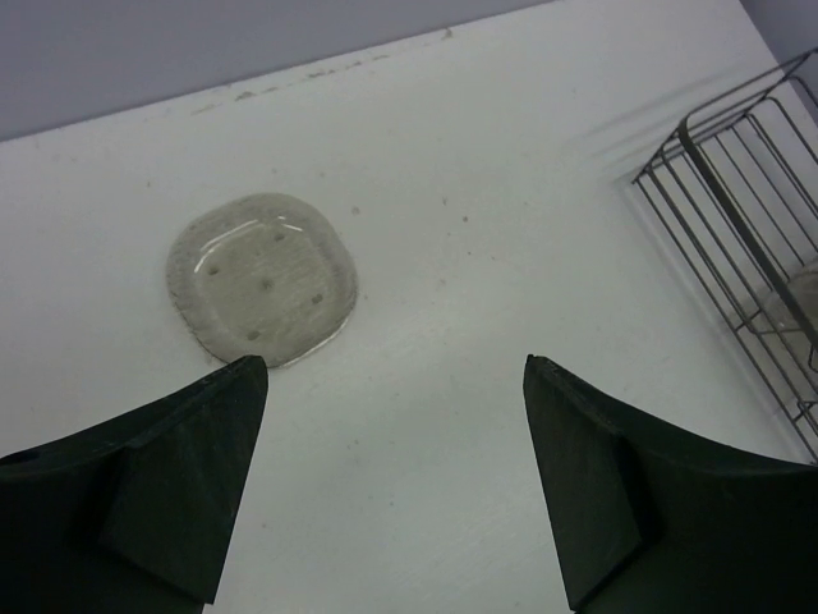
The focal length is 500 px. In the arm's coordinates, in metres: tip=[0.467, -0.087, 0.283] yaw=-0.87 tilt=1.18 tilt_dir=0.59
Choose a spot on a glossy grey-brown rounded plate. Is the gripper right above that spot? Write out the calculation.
Glossy grey-brown rounded plate: at (262, 282)
Going straight down, the gripper lands at: (324, 425)
Error right in the image ≈ -0.058 m
Error up in the image ≈ 0.118 m
Image right, in the arm's axes = (cos(yaw), sin(yaw)) = (cos(-0.87), sin(-0.87)) = (0.645, -0.764)
Image up, in the arm's axes = (-sin(yaw), cos(yaw)) = (0.764, 0.645)
Move = error right * image right + error up * image up = -0.058 * (0.645, -0.764) + 0.118 * (0.764, 0.645) = (0.053, 0.120) m
New position = tip + move = (0.467, -0.087) + (0.053, 0.120) = (0.520, 0.033) m
Length of the move = sqrt(0.053^2 + 0.120^2) = 0.131 m
Lined up (within 0.02 m)? 0.131 >= 0.02, so no
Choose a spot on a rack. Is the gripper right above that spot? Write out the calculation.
Rack: at (711, 178)
Going straight down, the gripper lands at: (324, 425)
Error right in the image ≈ 0.330 m
Error up in the image ≈ 0.212 m
Image right, in the arm's axes = (cos(yaw), sin(yaw)) = (cos(-0.87), sin(-0.87)) = (0.645, -0.764)
Image up, in the arm's axes = (-sin(yaw), cos(yaw)) = (0.764, 0.645)
Move = error right * image right + error up * image up = 0.330 * (0.645, -0.764) + 0.212 * (0.764, 0.645) = (0.375, -0.115) m
New position = tip + move = (0.467, -0.087) + (0.375, -0.115) = (0.842, -0.202) m
Length of the move = sqrt(0.375^2 + (-0.115)^2) = 0.392 m
Lined up (within 0.02 m)? 0.392 >= 0.02, so no
